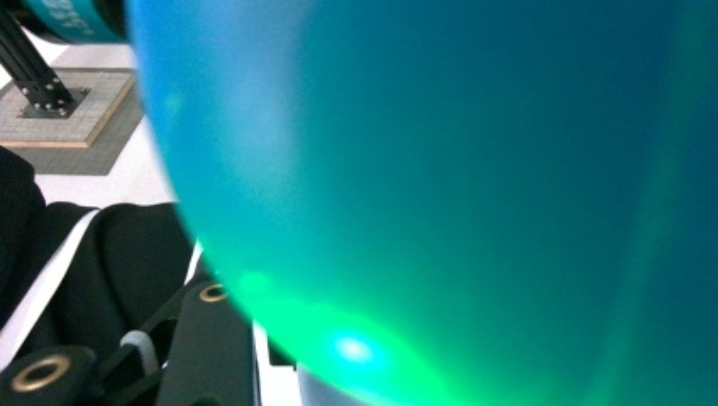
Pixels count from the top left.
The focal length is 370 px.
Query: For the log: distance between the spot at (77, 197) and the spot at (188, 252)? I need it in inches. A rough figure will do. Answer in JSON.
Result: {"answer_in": 48}
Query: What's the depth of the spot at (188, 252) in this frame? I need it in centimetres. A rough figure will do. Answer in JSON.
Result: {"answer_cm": 33}
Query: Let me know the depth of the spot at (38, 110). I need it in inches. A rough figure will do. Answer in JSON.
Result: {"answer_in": 59}
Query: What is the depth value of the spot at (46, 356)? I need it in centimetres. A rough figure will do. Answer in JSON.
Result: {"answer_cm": 6}
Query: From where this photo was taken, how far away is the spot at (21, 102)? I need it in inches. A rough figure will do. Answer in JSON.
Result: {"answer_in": 61}
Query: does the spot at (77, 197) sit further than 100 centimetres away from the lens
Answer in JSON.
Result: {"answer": true}
